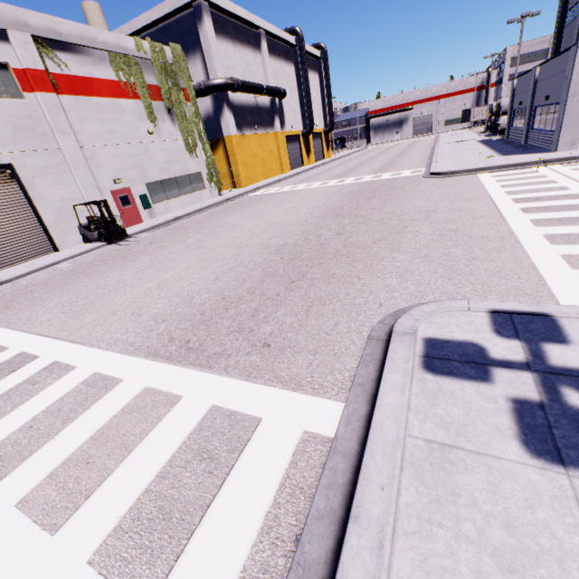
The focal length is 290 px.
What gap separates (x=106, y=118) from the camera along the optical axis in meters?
17.7

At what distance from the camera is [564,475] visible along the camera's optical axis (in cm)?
238

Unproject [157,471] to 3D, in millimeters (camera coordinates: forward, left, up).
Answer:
(3340, 1519, -2103)

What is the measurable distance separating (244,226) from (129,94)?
1343cm

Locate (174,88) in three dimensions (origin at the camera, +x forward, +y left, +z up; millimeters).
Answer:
(22016, 8772, 15308)

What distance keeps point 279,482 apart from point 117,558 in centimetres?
157

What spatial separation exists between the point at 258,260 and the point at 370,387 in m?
6.43

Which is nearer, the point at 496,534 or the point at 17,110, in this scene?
the point at 496,534

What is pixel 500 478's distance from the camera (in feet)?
8.02

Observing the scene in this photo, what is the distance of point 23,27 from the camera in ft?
45.5

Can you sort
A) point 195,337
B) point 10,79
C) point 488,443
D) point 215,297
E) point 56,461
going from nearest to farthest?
1. point 488,443
2. point 56,461
3. point 195,337
4. point 215,297
5. point 10,79

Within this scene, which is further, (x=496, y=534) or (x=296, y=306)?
(x=296, y=306)

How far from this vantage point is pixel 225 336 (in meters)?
5.65

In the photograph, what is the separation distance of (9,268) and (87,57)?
12.7 metres

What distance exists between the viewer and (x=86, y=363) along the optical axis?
5.69 metres

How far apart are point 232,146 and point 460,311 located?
2927 cm

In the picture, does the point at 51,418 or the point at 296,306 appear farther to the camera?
the point at 296,306

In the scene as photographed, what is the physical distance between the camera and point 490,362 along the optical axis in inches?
141

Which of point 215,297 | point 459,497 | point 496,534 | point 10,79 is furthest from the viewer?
point 10,79

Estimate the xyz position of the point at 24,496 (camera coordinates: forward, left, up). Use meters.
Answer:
(3.36, 3.07, -2.40)

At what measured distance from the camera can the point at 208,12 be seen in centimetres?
2469

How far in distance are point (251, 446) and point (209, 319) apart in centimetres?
346

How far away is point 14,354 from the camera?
21.5 feet
